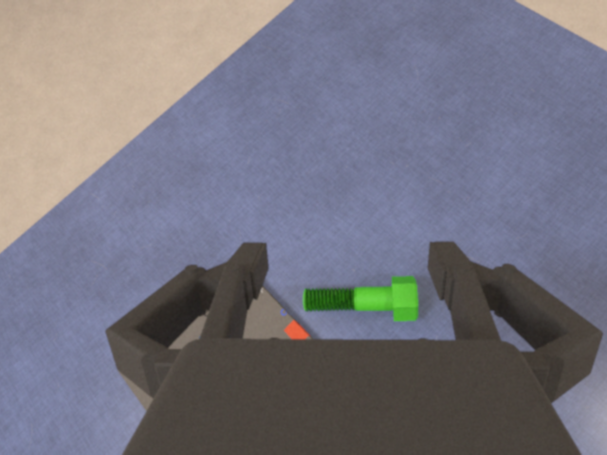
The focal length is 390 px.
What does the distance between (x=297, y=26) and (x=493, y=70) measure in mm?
219

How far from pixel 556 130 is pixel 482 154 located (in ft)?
0.230

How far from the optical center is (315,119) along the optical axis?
0.396 metres

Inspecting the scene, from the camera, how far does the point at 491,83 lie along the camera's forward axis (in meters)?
0.368

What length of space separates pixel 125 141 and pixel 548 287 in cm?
152.1

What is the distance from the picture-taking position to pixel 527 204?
0.324m

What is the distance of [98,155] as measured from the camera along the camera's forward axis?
1507mm

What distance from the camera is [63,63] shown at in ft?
5.587

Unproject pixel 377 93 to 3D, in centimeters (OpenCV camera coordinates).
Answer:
(7.6, -13.7, 39.1)

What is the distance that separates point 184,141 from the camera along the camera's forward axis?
42.1 centimetres

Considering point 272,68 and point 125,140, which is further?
point 125,140

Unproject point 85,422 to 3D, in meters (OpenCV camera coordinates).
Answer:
(-0.185, 0.167, 0.348)

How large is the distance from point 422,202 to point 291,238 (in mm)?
124

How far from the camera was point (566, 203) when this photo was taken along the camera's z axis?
31.8cm

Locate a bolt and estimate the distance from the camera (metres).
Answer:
(368, 299), 0.304 metres

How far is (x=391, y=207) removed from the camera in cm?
35.0
